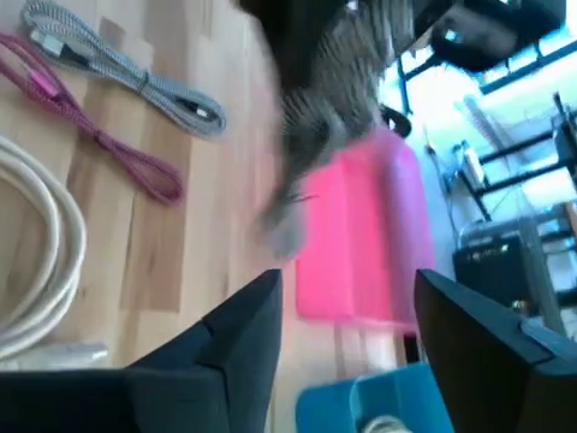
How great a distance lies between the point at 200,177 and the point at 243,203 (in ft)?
0.160

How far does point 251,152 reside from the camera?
1.321 ft

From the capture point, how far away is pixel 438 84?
3.785 meters

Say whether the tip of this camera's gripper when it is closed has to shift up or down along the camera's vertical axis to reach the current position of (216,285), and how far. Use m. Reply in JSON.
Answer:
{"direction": "down", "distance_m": 0.038}

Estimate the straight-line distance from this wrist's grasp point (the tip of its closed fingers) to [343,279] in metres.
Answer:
0.242

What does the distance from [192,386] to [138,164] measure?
0.281m

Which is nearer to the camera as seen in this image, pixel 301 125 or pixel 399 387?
pixel 301 125

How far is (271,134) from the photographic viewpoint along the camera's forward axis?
43.4 centimetres

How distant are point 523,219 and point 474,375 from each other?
10.678 ft

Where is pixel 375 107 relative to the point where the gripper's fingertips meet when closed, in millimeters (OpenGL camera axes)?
(13, 58, -33)

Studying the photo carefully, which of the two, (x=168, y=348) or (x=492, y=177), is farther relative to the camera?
(x=492, y=177)

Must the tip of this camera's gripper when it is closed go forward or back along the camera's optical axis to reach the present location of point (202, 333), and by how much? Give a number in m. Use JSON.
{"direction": "back", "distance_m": 0.038}

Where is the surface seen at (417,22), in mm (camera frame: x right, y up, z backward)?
(51, 76, -149)

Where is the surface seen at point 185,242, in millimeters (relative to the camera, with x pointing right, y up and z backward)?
(-81, -21, -316)

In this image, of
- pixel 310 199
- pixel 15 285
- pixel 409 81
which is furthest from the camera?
pixel 409 81

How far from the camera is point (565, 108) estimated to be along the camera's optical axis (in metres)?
2.860

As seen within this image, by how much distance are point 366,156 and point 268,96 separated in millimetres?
173

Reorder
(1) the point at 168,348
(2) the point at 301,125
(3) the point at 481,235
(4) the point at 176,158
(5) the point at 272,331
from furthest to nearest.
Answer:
(3) the point at 481,235, (4) the point at 176,158, (2) the point at 301,125, (5) the point at 272,331, (1) the point at 168,348

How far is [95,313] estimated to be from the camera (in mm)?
254

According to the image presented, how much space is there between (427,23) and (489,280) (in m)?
2.879

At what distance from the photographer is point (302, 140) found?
14.5cm

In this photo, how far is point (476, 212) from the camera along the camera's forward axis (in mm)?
3370

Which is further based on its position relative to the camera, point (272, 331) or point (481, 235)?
point (481, 235)

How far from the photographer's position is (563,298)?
2584 mm

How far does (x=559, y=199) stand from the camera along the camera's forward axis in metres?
3.055

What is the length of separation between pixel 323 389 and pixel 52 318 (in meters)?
0.213

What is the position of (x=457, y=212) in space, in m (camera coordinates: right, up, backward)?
(1.438, 0.036, -3.208)
